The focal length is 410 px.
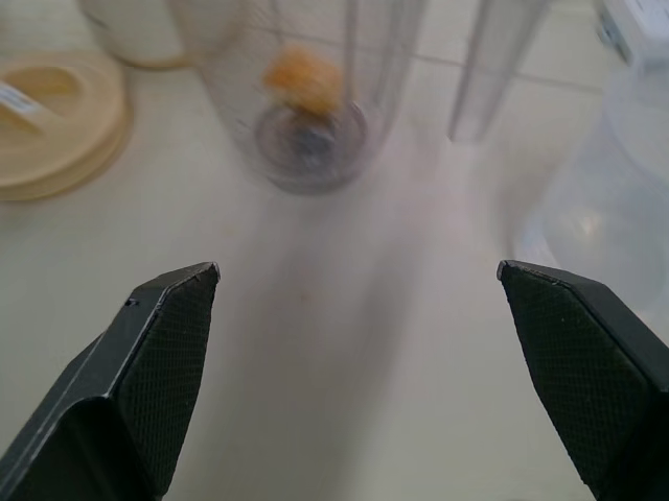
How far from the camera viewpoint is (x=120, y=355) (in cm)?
6.0

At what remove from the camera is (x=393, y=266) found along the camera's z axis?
243 mm

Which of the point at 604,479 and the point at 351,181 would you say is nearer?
the point at 604,479

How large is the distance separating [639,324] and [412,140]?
0.794ft

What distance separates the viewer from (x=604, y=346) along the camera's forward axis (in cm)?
6.3

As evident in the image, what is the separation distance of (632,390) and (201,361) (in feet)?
0.250

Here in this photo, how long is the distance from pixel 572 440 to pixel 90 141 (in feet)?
1.004

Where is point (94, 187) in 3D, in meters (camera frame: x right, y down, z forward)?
(-0.159, -0.044, 0.272)

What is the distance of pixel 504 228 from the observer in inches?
10.09

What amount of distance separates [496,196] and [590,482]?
0.224 m

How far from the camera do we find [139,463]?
6.1 centimetres

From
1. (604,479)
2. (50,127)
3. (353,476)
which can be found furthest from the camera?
(50,127)

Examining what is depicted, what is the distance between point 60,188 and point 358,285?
0.201 m

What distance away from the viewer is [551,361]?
0.257 feet

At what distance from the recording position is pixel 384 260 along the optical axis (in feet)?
0.804

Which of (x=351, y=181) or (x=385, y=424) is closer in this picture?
(x=385, y=424)

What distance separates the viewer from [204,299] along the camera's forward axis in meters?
0.091

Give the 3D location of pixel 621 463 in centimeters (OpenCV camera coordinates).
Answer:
(4.3, 3.2, 6.1)

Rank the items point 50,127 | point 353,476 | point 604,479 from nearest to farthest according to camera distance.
point 604,479 → point 353,476 → point 50,127

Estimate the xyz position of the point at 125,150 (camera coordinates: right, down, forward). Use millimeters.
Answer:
(-145, -72, 288)

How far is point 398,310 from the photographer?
8.97 inches

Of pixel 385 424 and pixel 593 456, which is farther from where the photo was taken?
pixel 385 424

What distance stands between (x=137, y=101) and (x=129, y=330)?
0.301m
